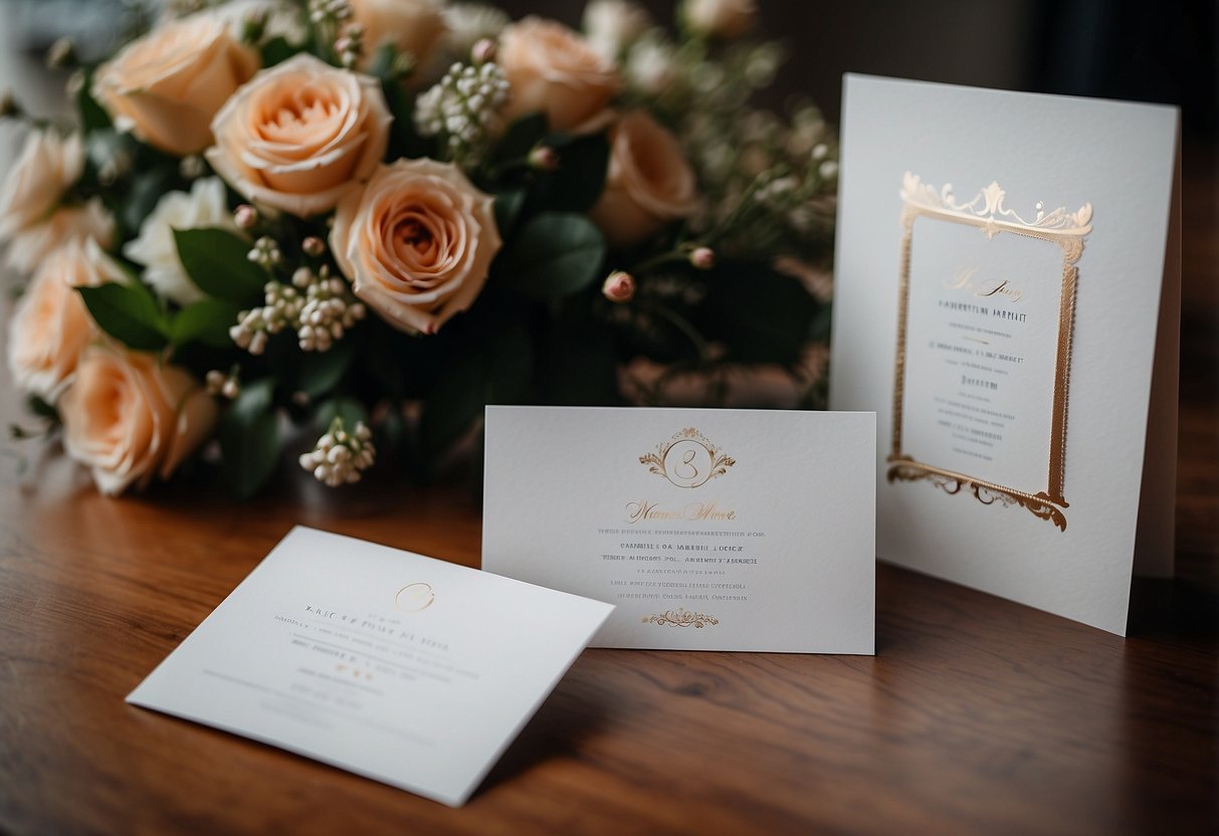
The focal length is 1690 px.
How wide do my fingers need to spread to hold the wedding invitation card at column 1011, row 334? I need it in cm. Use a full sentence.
The real-world width of the wedding invitation card at column 1011, row 334 is close to 11.4 centimetres.

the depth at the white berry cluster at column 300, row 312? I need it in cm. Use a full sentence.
The distance between the lens and the white berry cluster at column 300, row 312 is 58.9 centimetres.

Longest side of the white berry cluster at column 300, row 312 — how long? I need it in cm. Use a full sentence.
The actual length of the white berry cluster at column 300, row 312 is close to 4.7 centimetres.

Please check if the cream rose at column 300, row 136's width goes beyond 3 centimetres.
Yes

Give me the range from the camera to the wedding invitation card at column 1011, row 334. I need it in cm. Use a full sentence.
The estimated depth of the wedding invitation card at column 1011, row 334 from the camera is 55.3 centimetres.

